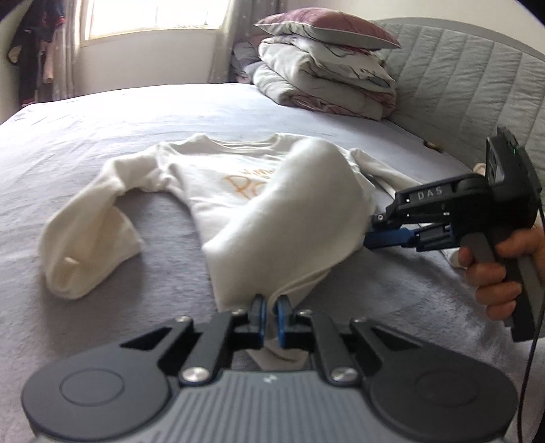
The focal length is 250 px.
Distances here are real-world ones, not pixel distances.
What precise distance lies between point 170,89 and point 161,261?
1233 millimetres

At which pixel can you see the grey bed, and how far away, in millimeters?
(102, 119), 570 millimeters

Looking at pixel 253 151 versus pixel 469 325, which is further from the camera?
pixel 253 151

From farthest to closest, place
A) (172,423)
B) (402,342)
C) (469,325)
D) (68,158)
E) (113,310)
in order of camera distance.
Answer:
1. (68,158)
2. (469,325)
3. (113,310)
4. (402,342)
5. (172,423)

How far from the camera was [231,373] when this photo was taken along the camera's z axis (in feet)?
0.201

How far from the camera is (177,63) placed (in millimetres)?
1868

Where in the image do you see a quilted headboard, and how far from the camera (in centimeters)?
[460, 85], 66.7 centimeters

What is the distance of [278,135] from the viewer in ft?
1.537

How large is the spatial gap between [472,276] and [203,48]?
2631 millimetres

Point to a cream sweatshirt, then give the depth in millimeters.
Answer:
(218, 184), 305 millimeters

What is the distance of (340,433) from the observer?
0.040 m

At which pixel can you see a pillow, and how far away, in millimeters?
(326, 27), 631 millimeters

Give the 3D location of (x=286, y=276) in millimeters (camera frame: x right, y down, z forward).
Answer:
(11, 23, 162)

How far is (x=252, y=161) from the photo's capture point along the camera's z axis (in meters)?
0.391

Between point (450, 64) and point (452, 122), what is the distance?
300mm

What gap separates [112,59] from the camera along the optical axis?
1.568 meters

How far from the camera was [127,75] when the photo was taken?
5.695ft

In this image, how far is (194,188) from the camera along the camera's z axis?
28.3 cm

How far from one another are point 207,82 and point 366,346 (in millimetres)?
2623

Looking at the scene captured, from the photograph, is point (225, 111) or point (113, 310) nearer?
point (113, 310)

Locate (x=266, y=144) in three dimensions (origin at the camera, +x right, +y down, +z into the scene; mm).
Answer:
(-7, -183, 466)
